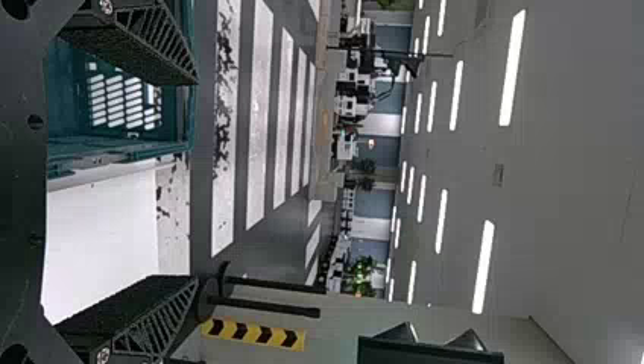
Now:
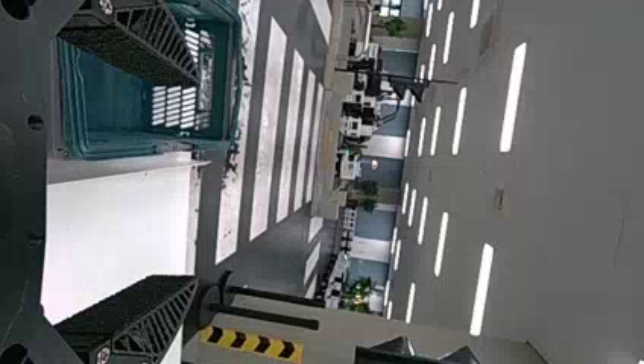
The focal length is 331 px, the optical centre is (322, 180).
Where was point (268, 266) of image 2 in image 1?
[267, 253]
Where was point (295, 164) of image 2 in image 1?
[290, 148]
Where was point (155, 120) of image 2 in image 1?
[95, 119]
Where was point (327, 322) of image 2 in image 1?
[328, 309]
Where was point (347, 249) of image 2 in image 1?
[347, 229]
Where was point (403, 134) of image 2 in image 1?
[399, 111]
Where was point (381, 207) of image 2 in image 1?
[380, 185]
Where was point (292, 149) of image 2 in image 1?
[286, 133]
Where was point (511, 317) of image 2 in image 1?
[513, 293]
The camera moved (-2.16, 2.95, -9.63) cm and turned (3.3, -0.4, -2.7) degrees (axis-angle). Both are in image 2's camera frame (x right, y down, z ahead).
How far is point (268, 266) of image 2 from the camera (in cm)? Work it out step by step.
In image 1: (267, 253)
Lens distortion: small
With the camera's turn undone = (267, 253) rotated by (-3.3, 0.4, 2.7) degrees = (265, 270)
Shift in y = 270 − 266 = 4 px, too small to triangulate
Estimated depth ≈ 418.8 cm
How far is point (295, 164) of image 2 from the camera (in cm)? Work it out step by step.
In image 1: (290, 148)
Lens distortion: small
With the camera's turn undone = (290, 148) rotated by (-3.3, 0.4, 2.7) degrees = (294, 166)
Shift in y = 166 − 164 = 2 px, too small to triangulate
Estimated depth ≈ 488.0 cm
